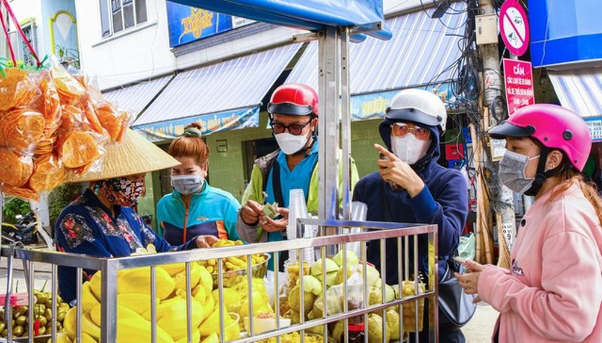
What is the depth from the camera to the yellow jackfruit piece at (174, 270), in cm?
145.0
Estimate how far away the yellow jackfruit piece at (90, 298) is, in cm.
128.9
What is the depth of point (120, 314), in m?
1.232
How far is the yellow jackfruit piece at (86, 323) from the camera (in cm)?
127.6
